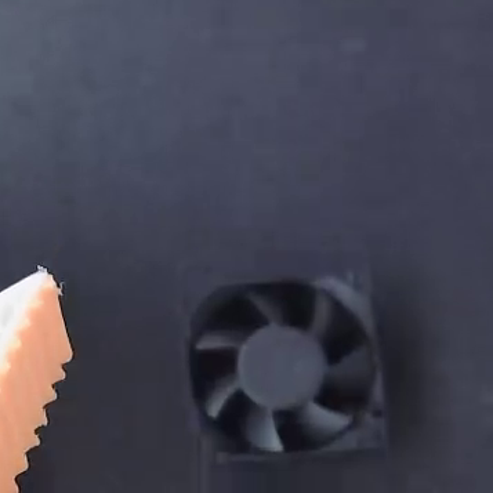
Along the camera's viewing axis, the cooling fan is 36 centimetres out.
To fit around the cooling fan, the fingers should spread 9 centimetres.
